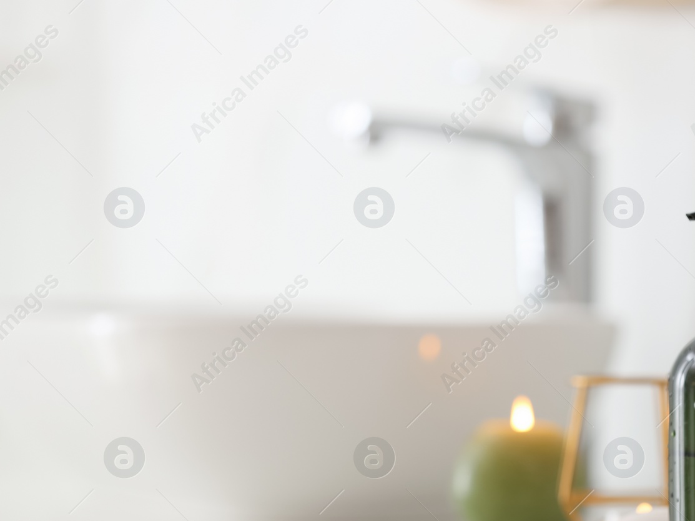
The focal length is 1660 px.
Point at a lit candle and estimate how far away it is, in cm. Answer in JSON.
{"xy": [511, 478], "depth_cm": 105.9}
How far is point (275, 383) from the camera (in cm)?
112.1
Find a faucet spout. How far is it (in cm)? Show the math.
Pixel: (546, 188)
Opposite edges: (369, 112), (592, 300)
Size in pixels = sqrt((592 - 369)^2 + (300 - 112)^2) = 292 px
Actual size ≈ 22.3 cm
Depth = focal length * actual size / size in pixels = 1660 * 22.3 / 292 = 126.8 cm
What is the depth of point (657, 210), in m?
1.27
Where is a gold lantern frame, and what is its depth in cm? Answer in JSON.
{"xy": [572, 451], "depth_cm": 102.1}
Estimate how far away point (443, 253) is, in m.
1.56
